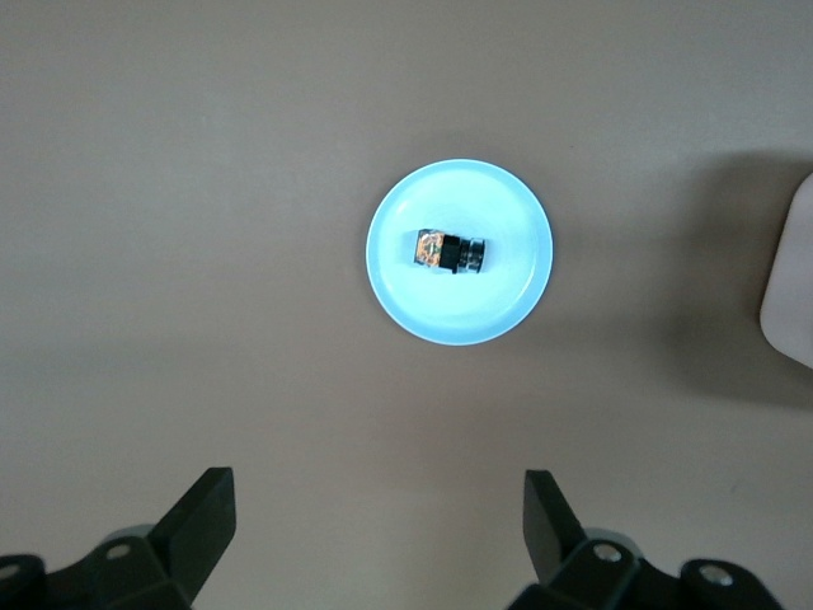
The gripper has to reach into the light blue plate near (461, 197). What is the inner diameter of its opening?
About 17.5 centimeters.

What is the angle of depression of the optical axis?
About 78°.

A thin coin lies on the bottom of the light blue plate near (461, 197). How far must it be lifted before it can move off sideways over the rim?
About 1.2 centimeters.

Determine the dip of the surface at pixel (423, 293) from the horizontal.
About 1°.

